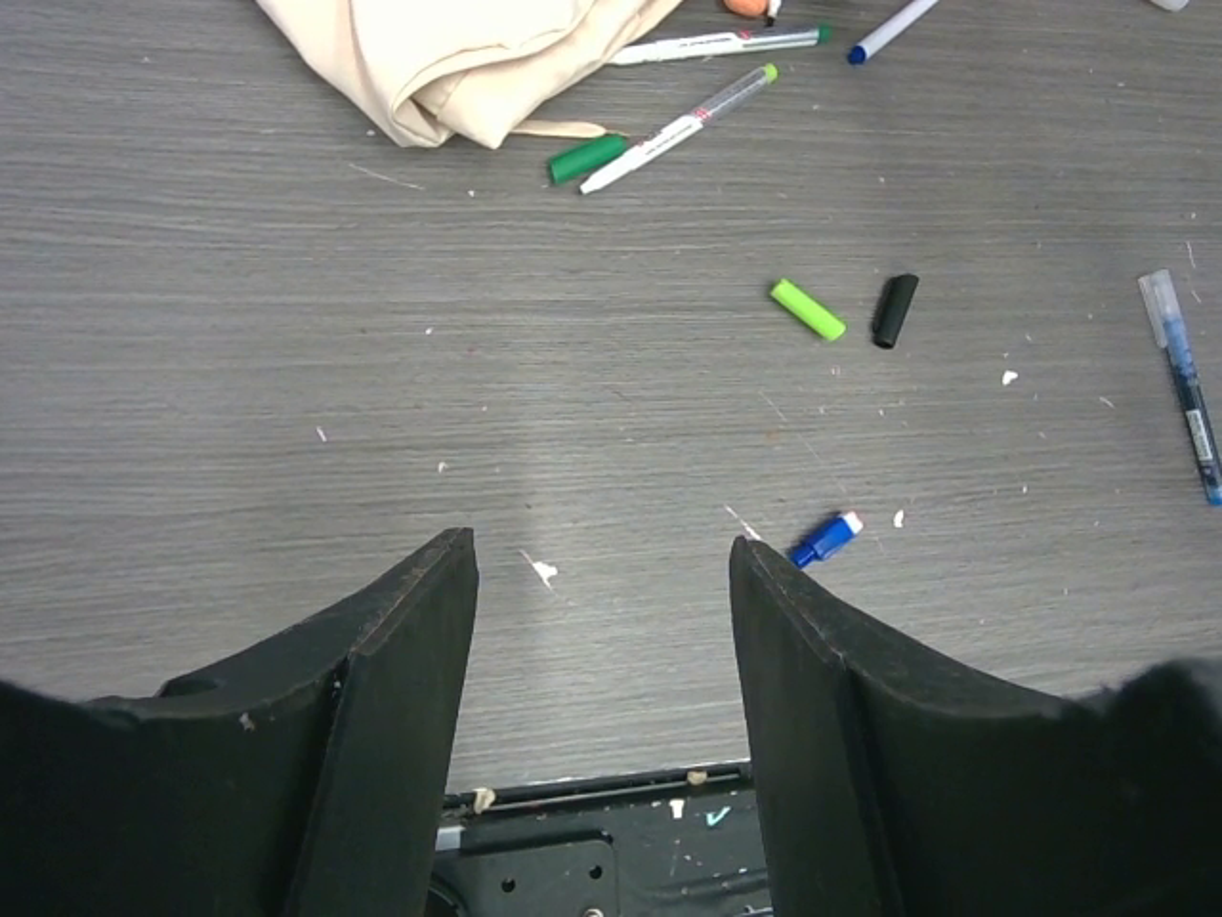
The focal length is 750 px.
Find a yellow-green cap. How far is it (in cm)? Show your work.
Pixel: (787, 291)
Edge pixels: (775, 285), (840, 335)
Span in the image = √((840 - 775)² + (335 - 285)²) = 82 px
Physical span ≈ 4.3 cm
Distance from the camera = focal length × physical span / span in the image = 750 × 4.3 / 82 = 39.3 cm
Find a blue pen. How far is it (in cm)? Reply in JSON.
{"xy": [1156, 285], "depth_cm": 43.5}
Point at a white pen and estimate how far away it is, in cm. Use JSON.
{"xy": [774, 39], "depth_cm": 40.0}
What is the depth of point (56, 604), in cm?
31.9
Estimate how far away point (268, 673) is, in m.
0.08
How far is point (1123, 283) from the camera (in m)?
0.44
